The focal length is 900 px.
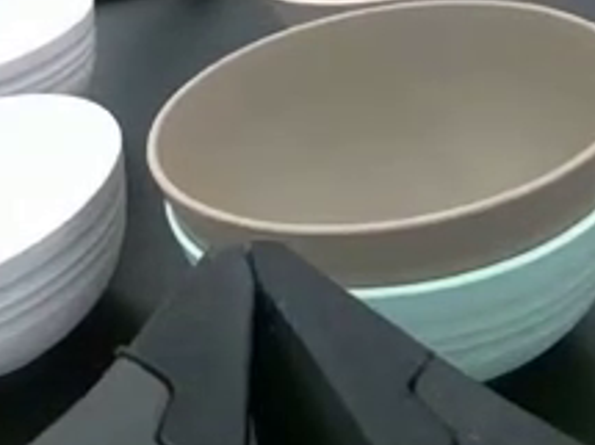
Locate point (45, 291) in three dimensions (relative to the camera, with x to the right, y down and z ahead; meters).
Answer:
(-0.086, 0.024, 0.301)

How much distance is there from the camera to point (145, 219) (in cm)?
36.9

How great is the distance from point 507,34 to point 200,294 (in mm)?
247

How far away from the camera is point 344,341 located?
8.0 centimetres

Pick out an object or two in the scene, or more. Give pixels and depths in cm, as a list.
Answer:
- mint bowl (527,297): 24.9 cm

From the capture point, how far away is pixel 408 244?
23.4cm

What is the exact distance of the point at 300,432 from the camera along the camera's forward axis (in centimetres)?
8.3

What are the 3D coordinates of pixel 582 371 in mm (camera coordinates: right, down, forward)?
(77, 40, 270)

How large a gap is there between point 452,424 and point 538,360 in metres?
0.219

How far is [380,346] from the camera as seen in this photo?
80 mm

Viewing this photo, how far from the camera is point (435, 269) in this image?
0.795 feet

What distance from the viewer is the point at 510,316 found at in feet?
0.825

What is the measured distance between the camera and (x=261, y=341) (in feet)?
0.294
